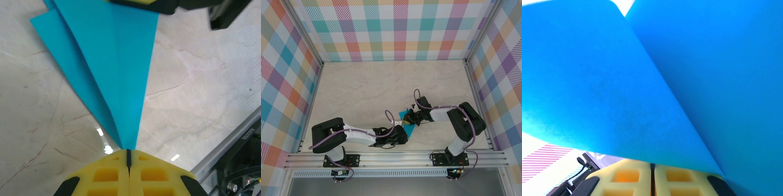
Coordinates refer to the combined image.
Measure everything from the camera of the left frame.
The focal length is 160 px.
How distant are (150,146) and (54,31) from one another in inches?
4.06

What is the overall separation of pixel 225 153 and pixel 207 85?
0.106 metres

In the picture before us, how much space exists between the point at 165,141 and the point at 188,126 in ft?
0.116

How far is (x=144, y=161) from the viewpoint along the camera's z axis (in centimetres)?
7.5

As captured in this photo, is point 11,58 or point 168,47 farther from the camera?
point 168,47

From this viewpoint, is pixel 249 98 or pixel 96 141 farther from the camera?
pixel 249 98

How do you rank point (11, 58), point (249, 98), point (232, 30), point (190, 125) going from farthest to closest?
point (249, 98) > point (232, 30) > point (190, 125) > point (11, 58)

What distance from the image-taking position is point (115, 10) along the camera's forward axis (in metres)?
0.097

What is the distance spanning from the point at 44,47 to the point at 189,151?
0.514 feet

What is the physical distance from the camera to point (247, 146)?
240 mm

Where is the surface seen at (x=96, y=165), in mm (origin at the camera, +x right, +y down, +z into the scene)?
(-14, 30, 71)

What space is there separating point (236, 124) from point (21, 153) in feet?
0.878

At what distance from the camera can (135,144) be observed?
0.112 m

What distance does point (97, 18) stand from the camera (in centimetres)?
9.0

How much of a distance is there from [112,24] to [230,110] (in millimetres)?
207

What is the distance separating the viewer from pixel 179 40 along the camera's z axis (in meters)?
0.144

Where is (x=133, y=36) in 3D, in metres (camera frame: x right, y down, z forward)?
(0.004, -0.042, 0.108)

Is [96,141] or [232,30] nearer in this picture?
[96,141]

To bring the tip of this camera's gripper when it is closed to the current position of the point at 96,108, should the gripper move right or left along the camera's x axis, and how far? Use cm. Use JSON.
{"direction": "left", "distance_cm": 2.0}

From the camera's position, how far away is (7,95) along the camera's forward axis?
7.2cm

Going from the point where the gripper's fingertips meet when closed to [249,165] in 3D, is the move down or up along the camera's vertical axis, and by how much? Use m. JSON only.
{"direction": "down", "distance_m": 0.063}

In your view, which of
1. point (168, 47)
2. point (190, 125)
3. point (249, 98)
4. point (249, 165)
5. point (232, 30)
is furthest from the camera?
point (249, 98)

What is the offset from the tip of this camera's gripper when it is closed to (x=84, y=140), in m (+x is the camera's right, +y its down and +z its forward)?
(-0.027, -0.010, 0.002)

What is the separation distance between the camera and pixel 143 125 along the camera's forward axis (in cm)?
12.3

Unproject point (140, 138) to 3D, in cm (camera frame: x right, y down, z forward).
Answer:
(0.9, 3.1, 12.2)

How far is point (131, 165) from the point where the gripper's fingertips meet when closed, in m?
0.022

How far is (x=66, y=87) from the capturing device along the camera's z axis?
87 millimetres
